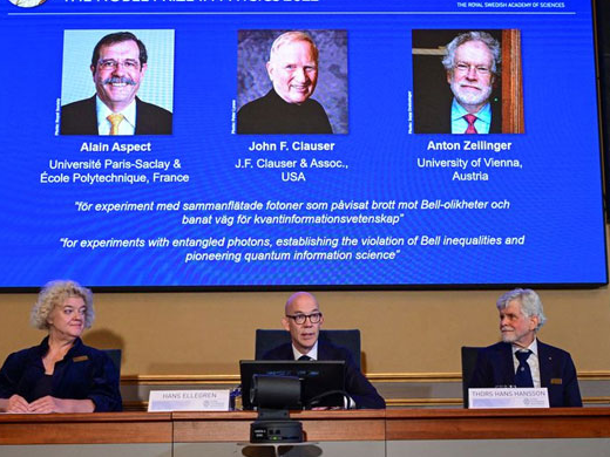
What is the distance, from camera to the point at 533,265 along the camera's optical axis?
16.9 feet

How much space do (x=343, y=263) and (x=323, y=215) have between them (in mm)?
289

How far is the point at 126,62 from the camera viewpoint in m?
5.32

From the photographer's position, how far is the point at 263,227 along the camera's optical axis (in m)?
5.15

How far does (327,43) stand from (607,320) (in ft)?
7.32

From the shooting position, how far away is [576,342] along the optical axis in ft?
17.2

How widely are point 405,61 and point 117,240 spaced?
1.92m

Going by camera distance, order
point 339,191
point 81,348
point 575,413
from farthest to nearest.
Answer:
1. point 339,191
2. point 81,348
3. point 575,413

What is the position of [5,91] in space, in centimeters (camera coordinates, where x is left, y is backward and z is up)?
(170, -525, 77)

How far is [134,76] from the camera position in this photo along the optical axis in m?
5.31

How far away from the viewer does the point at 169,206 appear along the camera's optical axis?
5.16 m

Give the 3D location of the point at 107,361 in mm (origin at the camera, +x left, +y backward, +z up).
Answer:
(875, -4118, -589)

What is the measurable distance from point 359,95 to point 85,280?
1850mm

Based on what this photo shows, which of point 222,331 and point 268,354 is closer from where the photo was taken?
point 268,354

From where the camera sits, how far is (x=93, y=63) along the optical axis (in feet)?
17.4

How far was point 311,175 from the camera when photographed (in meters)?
5.21

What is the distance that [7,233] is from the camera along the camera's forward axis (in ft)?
16.8

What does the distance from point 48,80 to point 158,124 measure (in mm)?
679

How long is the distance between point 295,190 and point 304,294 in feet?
3.43

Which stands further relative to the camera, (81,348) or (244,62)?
(244,62)

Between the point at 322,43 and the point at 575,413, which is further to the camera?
the point at 322,43

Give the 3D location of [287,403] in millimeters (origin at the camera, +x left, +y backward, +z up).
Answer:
(59, -3215, -605)

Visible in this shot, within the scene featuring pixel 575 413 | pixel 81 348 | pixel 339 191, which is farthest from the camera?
pixel 339 191
